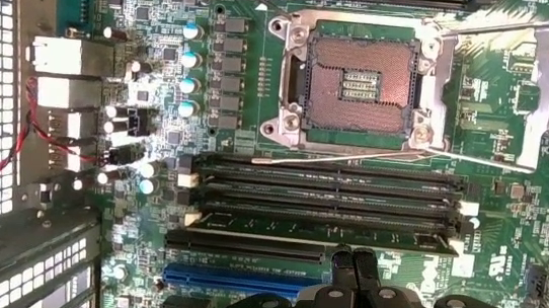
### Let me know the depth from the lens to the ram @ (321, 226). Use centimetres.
I'd say 21.5 cm.

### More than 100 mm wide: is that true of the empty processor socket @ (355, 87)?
No.

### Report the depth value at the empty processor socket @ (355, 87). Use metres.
About 0.215 m from the camera.

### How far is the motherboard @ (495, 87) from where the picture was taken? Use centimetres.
Roughly 21.2 cm from the viewpoint.

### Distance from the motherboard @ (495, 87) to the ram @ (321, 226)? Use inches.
Approximately 4.7 in.

